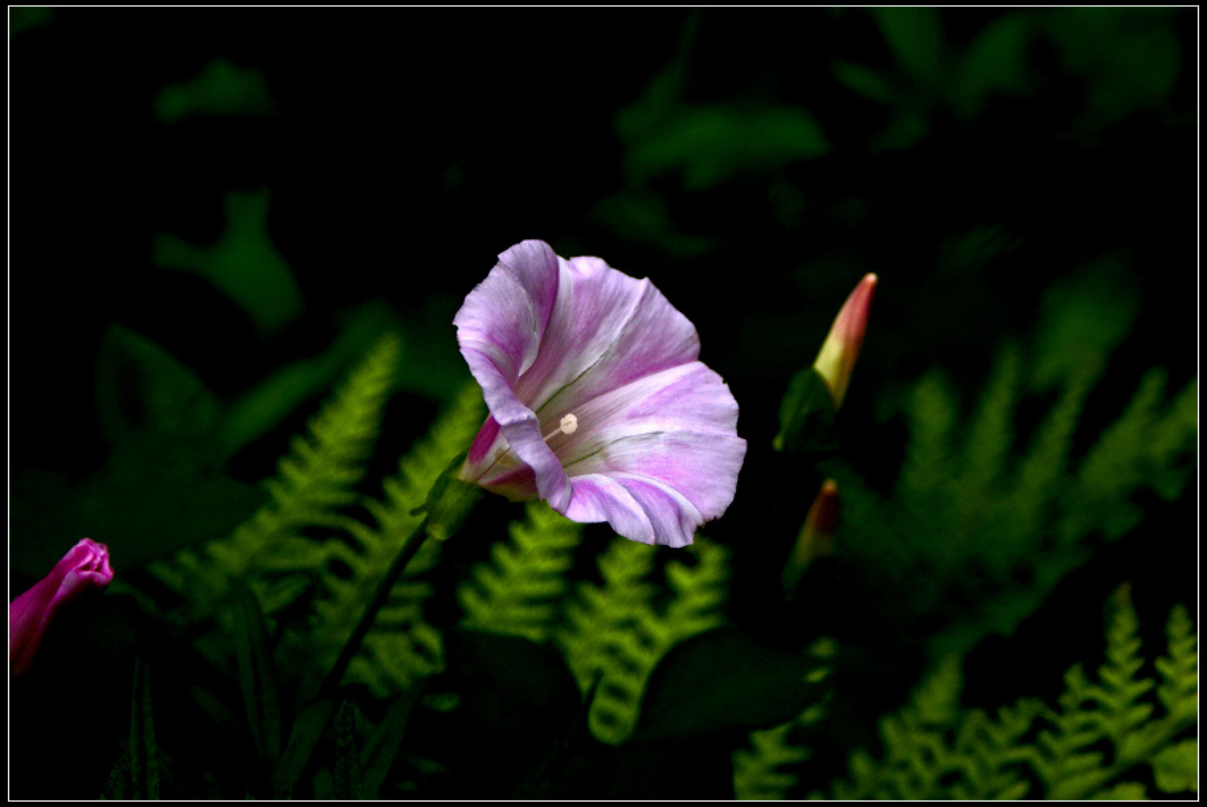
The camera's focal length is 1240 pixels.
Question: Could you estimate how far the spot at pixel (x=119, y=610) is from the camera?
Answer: 0.194 m

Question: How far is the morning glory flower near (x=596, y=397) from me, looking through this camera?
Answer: 0.212 m

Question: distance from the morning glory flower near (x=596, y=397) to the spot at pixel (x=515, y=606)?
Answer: 0.071 m

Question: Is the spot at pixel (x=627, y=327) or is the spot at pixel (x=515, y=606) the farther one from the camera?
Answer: the spot at pixel (x=515, y=606)

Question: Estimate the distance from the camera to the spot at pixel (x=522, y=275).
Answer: 0.190 m

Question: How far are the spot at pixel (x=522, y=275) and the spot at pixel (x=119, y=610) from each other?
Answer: 0.082 m

